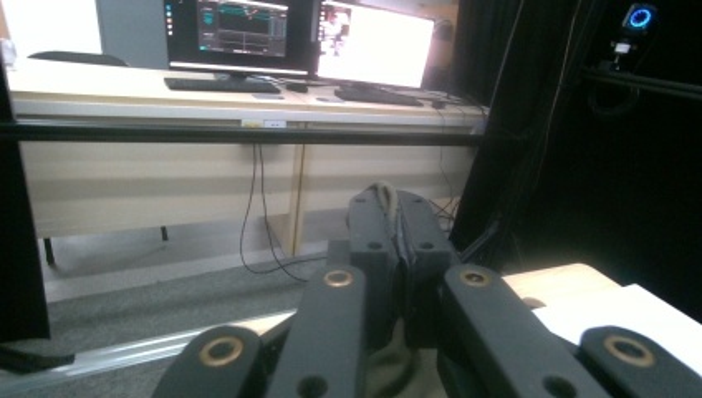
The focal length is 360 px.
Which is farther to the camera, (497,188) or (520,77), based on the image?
(497,188)

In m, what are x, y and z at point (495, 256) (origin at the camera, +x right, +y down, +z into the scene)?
(0.682, 0.270, 1.694)

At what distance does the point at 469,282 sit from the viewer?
0.071 meters

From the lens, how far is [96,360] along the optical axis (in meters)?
1.060

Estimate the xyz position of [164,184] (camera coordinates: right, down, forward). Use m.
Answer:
(-0.672, -0.051, 1.288)

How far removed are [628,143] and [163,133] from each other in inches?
61.84

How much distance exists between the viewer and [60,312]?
1210 millimetres

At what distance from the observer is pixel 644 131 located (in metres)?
1.284

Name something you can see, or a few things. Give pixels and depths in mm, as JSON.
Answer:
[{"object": "desk", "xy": [166, 90], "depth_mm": 1259}, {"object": "black rail", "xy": [247, 133], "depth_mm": 980}]

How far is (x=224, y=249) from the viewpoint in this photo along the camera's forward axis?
5.420ft

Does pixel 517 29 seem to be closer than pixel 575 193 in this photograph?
Yes

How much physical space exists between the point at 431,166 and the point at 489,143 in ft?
1.429

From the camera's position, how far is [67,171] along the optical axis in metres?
1.131

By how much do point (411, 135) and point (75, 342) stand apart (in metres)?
1.271

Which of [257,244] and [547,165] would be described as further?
[257,244]

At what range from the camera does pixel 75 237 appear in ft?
5.098

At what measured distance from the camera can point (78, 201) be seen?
1.182 metres

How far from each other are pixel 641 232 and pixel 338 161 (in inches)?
46.96
